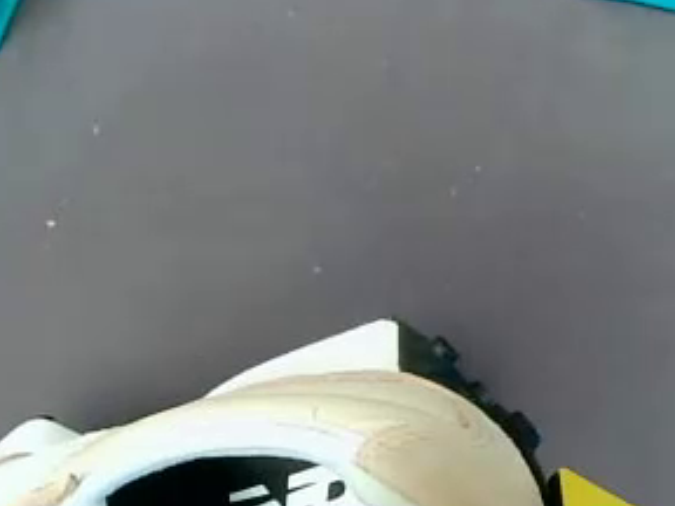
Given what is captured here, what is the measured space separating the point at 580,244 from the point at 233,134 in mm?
186

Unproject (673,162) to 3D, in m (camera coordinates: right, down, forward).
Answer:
(0.189, -0.057, 0.234)

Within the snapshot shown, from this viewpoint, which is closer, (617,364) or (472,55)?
(617,364)

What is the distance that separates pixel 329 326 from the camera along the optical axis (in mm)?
222

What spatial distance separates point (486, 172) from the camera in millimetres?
236

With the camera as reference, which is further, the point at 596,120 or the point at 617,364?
the point at 596,120

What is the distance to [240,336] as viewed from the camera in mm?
223

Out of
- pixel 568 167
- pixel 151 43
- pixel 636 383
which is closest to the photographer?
pixel 636 383

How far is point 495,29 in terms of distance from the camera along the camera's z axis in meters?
0.259

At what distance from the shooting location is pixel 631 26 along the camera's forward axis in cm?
25.9

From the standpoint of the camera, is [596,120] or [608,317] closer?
[608,317]

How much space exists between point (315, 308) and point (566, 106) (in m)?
0.172

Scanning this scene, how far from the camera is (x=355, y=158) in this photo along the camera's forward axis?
0.241m

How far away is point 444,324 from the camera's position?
8.62 inches

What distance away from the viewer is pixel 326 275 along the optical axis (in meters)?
0.227

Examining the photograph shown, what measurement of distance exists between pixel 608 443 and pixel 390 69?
225 millimetres

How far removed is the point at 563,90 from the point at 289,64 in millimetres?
153

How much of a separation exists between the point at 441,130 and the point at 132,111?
17.3 cm

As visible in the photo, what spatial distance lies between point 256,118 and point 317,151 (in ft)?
0.128

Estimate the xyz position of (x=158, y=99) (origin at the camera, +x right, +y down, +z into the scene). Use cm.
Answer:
(-10.6, -8.3, 25.6)

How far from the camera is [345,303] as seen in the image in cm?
22.4

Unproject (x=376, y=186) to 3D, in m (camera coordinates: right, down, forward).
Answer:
(0.018, -0.032, 0.237)

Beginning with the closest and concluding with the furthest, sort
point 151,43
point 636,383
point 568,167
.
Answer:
point 636,383 → point 568,167 → point 151,43
